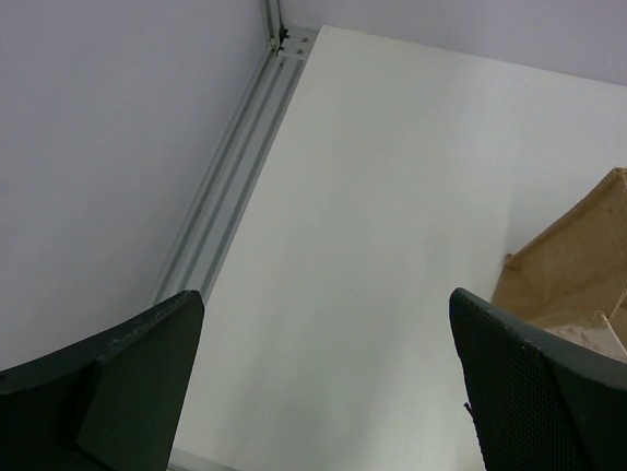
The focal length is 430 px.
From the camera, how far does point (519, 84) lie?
688 millimetres

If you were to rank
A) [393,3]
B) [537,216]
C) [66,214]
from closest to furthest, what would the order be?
[66,214]
[537,216]
[393,3]

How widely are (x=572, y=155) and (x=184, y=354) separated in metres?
0.674

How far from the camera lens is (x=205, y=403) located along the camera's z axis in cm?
51.3

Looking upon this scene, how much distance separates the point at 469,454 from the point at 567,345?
1.514ft

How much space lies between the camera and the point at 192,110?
2.009 feet

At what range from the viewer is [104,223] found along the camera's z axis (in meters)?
0.491

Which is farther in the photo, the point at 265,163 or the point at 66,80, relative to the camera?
the point at 265,163

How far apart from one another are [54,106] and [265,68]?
0.440m

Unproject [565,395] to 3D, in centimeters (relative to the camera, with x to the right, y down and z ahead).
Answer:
(4.5, 2.9, 7.4)

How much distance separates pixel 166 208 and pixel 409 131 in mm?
381

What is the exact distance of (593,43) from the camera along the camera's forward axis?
63.4cm

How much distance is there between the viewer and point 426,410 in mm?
498

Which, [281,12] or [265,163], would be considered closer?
[265,163]

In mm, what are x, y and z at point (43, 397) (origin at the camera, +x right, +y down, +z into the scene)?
(-44, 26, 68)

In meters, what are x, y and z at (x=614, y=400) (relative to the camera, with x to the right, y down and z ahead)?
(0.045, 0.024, 0.061)

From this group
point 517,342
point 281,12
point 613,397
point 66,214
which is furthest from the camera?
point 281,12

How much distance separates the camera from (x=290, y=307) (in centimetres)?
55.8

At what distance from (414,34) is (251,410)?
25.16 inches

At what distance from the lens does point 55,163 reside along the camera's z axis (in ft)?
1.319

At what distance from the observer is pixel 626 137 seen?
637 mm

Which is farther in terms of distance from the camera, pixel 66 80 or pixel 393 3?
pixel 393 3

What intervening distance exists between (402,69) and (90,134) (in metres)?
0.500
